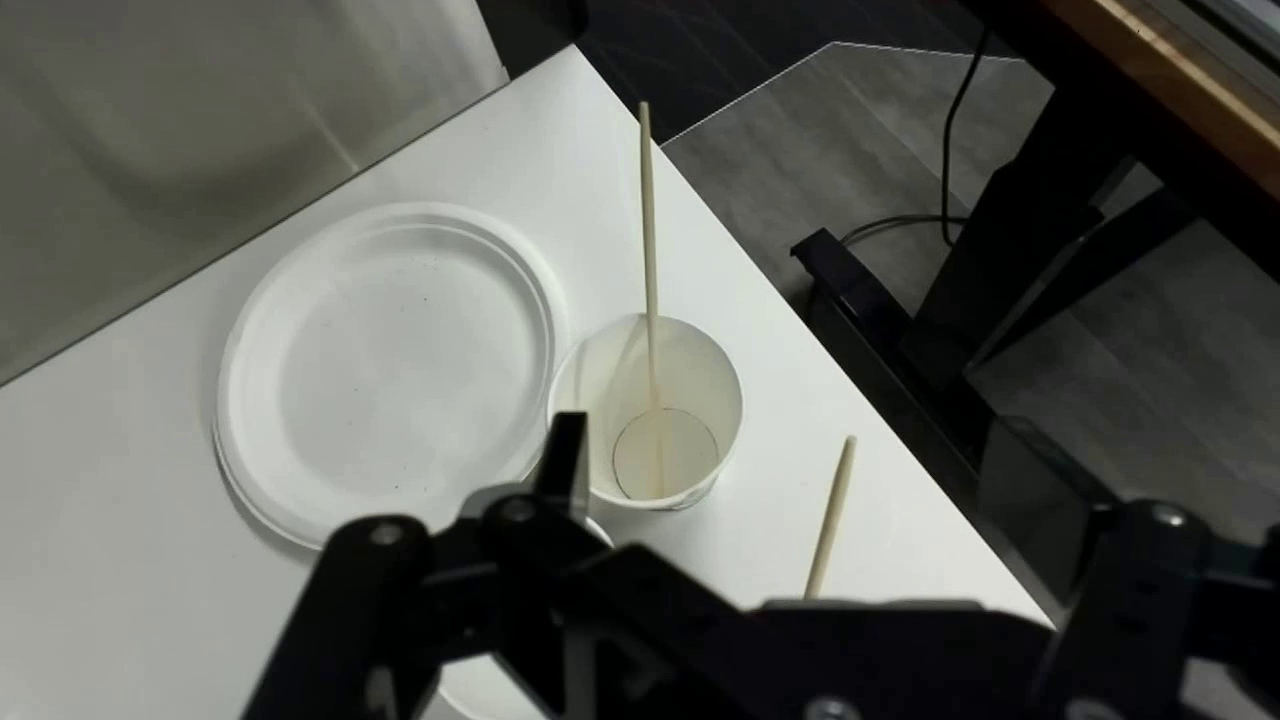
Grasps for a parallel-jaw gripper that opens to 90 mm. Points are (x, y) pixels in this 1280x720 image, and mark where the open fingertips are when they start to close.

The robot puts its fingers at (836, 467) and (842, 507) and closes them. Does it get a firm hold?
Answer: No

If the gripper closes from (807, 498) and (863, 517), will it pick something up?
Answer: Yes

